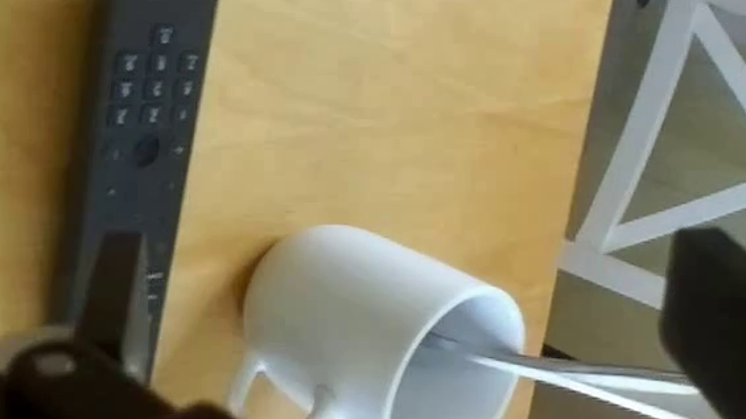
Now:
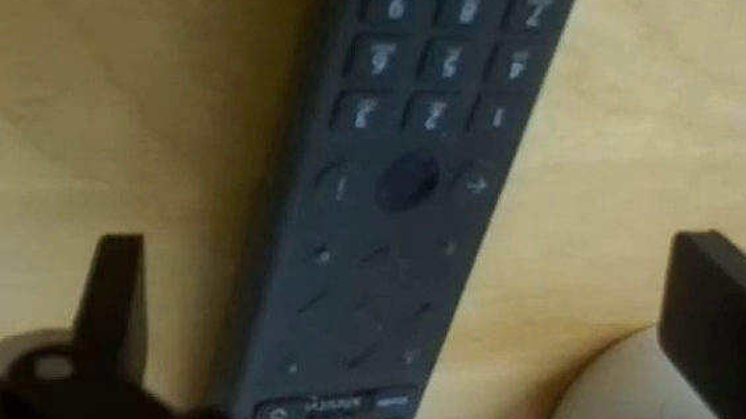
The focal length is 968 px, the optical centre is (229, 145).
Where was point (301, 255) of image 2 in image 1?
[98, 192]
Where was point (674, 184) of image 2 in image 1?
[283, 151]
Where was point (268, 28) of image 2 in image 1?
[66, 84]
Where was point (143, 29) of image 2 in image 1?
[7, 90]
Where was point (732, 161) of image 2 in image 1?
[310, 136]
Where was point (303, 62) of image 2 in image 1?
[89, 95]
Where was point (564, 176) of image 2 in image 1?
[225, 150]
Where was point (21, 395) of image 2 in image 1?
on the gripper
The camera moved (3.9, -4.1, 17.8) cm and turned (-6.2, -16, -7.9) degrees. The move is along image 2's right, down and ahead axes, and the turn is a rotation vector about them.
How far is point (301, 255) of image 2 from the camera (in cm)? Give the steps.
In image 1: (98, 192)
Lens distortion: small
Without the rotation = (98, 192) rotated by (6.2, 16, 7.9) degrees = (372, 87)
Parallax in y = 87 - 255 = -168 px
Pixels from centre = 87 - 145 = -58 px
Depth = (focal length × move down - pixels from centre × move ahead) / parallax = (968 × (-4.1) - (-58) × 17.8) / (-168) = (-3968.8 - (-1032.4)) / (-168) = -2936.4 / (-168) = 17.5 cm
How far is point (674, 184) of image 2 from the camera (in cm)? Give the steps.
In image 1: (283, 151)
Lens distortion: small
Without the rotation = (283, 151) rotated by (6.2, 16, 7.9) degrees = (572, 70)
Parallax in y = 70 - 184 = -114 px
Pixels from centre = 70 - 145 = -75 px
Depth = (focal length × move down - pixels from centre × move ahead) / parallax = (968 × (-4.1) - (-75) × 17.8) / (-114) = (-3968.8 - (-1335)) / (-114) = -2633.8 / (-114) = 23.1 cm
